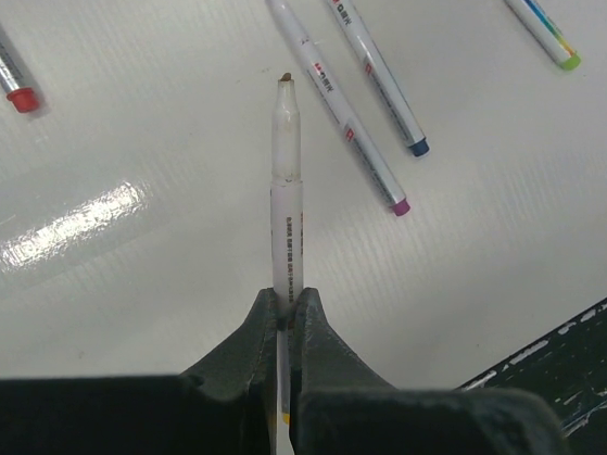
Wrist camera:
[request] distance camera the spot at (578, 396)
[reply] Approximately 27.0cm.
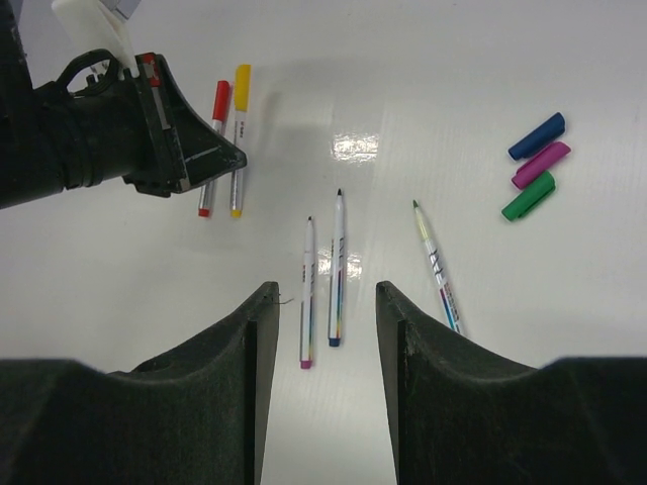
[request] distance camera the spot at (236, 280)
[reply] Approximately 38.2cm.
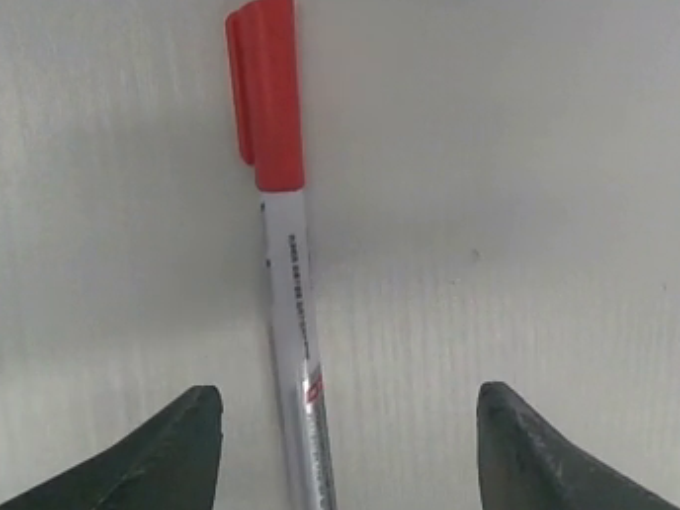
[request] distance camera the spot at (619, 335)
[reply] Approximately 21.1cm.
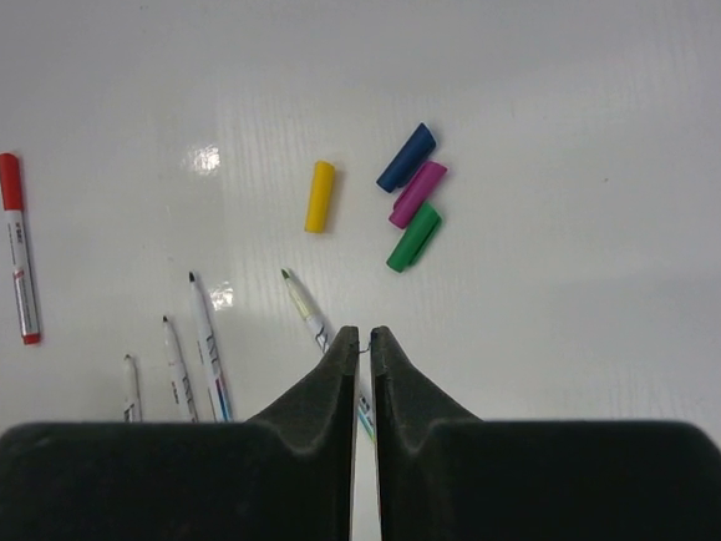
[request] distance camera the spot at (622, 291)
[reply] Approximately 25.0cm.
